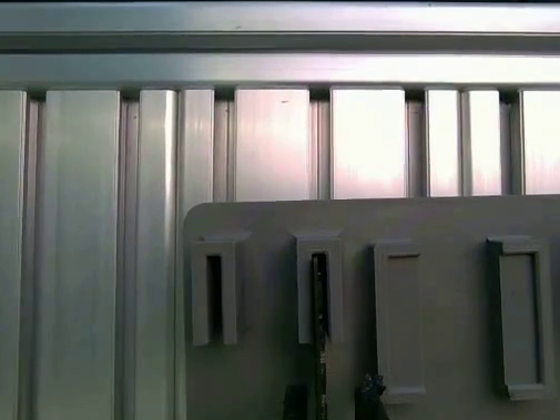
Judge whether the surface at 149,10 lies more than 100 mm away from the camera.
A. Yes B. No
A. Yes
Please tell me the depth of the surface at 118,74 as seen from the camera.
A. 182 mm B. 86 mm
A. 182 mm
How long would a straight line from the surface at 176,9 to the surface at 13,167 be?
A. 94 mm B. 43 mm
A. 94 mm
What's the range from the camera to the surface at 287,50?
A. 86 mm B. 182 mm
B. 182 mm
